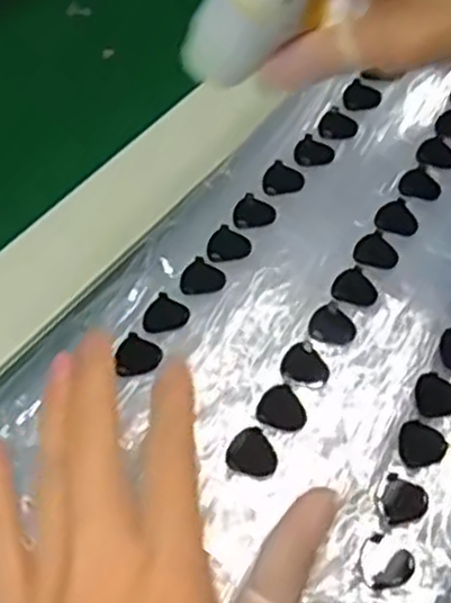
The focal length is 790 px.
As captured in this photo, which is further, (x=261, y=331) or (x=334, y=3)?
(x=261, y=331)

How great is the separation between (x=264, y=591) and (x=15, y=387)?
123mm

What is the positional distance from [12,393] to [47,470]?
0.061 m

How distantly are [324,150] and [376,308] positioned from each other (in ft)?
0.259

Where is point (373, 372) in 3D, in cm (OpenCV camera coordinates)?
(5.6, 2.6, 29.7)

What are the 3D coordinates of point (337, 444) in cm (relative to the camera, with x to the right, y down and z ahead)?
(4.0, 5.0, 28.6)

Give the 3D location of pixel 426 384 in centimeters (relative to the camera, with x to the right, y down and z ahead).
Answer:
(7.5, 3.0, 29.7)

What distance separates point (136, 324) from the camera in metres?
0.306

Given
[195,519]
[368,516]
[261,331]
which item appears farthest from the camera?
[261,331]

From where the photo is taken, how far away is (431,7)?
22.5 cm

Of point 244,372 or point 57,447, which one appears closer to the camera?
point 57,447

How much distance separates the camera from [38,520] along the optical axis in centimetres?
24.0

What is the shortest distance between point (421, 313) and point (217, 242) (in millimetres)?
86

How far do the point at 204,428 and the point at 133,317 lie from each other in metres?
0.051

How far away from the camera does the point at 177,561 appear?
22.6 cm

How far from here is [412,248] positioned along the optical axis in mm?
318

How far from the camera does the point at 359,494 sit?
280mm

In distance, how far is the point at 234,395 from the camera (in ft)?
0.963

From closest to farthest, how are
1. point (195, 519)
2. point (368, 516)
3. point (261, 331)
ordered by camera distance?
point (195, 519), point (368, 516), point (261, 331)

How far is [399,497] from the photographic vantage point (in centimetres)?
28.0

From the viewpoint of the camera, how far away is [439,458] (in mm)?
288

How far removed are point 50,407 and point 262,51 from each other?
0.133 m

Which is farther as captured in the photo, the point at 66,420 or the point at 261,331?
the point at 261,331
